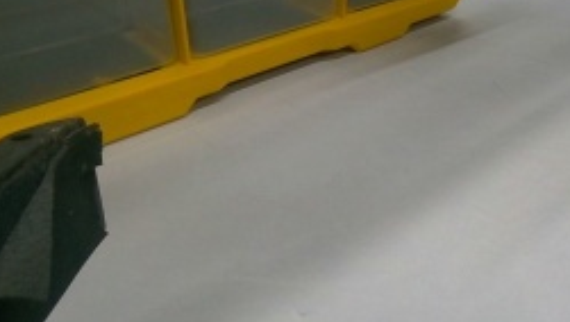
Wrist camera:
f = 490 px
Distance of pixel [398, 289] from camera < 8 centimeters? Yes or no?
No
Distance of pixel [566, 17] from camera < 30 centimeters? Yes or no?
No
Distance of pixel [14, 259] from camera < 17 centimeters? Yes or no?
Yes
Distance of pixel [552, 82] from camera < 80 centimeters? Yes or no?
Yes
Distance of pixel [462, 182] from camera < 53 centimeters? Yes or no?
Yes
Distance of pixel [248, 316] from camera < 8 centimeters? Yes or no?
No
